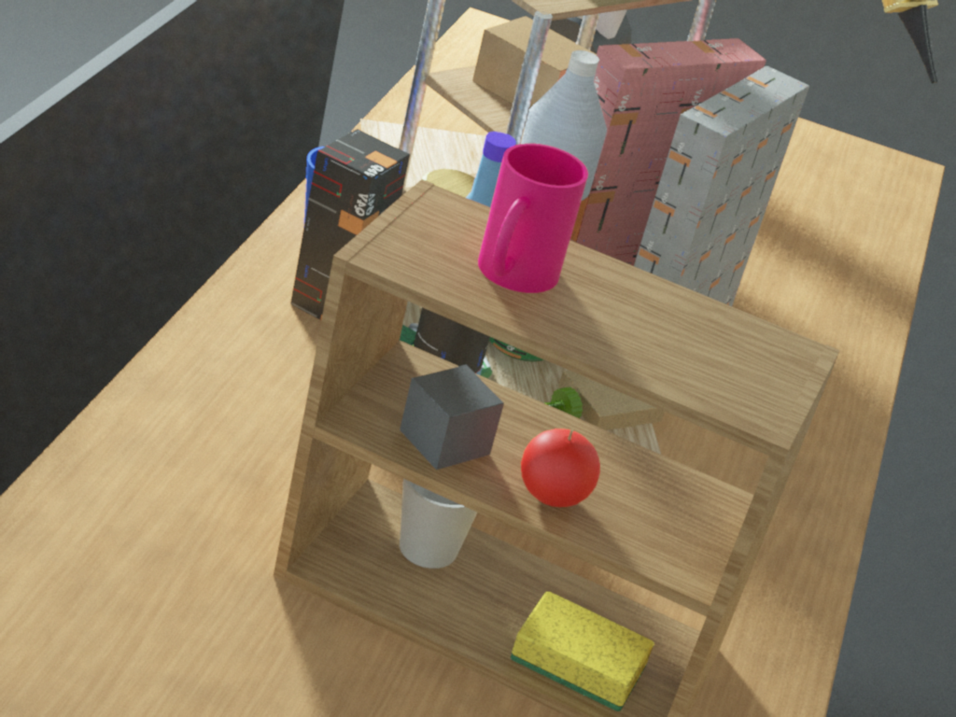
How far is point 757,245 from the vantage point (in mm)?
2238

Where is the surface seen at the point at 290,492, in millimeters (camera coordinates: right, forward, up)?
(-162, 1490, -116)

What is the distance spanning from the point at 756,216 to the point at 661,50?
0.228 metres

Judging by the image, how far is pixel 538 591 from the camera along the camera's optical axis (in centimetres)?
158.6

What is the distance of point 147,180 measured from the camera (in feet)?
7.229

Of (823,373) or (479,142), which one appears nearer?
(823,373)

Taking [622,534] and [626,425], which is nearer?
[622,534]

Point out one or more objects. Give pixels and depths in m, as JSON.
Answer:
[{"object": "cube", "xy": [451, 416], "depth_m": 1.400}]

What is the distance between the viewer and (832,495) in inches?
71.80

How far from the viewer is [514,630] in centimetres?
153.7

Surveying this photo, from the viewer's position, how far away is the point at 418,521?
1.546 m

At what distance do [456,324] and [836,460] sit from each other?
0.458 metres

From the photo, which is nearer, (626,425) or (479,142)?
(626,425)

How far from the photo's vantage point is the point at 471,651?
150.4 cm

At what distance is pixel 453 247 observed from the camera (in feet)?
4.599

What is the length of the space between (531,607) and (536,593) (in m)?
0.020

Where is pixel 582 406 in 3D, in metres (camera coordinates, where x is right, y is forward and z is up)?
(0.111, 1.843, -0.051)

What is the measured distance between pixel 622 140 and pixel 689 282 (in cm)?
17.6
